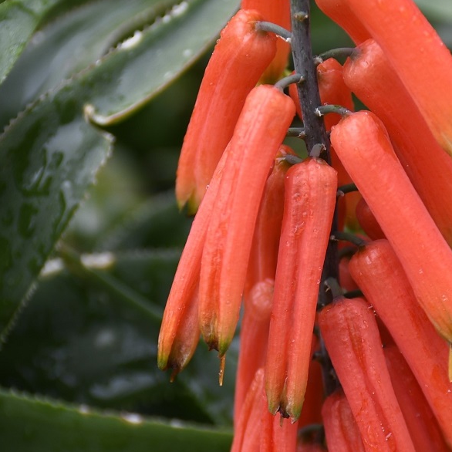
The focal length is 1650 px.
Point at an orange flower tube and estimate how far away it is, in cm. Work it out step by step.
Location: (239, 211)
Edges: (210, 349), (268, 85)
Apparent span = √((268 − 210)² + (349 − 85)²) = 270 px
Actual span ≈ 3.7 cm
Depth = focal length × actual span / apparent span = 1650 × 3.7 / 270 = 22.6 cm
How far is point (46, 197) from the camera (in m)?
0.287
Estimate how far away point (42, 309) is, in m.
0.318
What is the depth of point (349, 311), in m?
0.239
